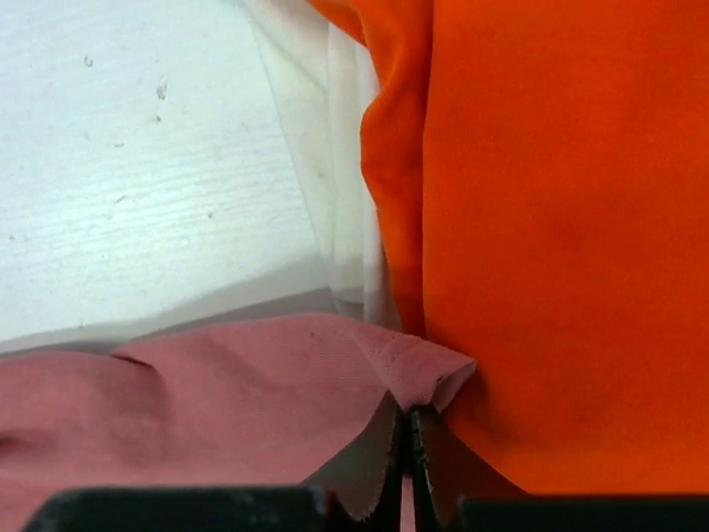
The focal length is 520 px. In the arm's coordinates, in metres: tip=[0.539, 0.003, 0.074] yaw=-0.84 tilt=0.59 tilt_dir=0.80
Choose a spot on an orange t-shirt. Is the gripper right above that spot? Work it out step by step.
Orange t-shirt: at (594, 171)
Going straight down, the gripper lands at: (408, 385)
Offset right in the picture ≈ 0.048 m
Offset up in the picture ≈ 0.060 m
Picture right, in the arm's axes = (cos(yaw), sin(yaw)) = (cos(-0.84), sin(-0.84)) = (0.667, -0.745)
Picture up, in the arm's axes = (-sin(yaw), cos(yaw)) = (0.745, 0.667)
Move = offset right × picture right + offset up × picture up = 0.048 × (0.667, -0.745) + 0.060 × (0.745, 0.667) = (0.077, 0.004) m
New position = tip + move = (0.539, 0.003) + (0.077, 0.004) = (0.616, 0.007) m
Length of the move = √(0.077² + 0.004²) = 0.077 m
Lined up (within 0.02 m)? 0.077 ≥ 0.02, so no
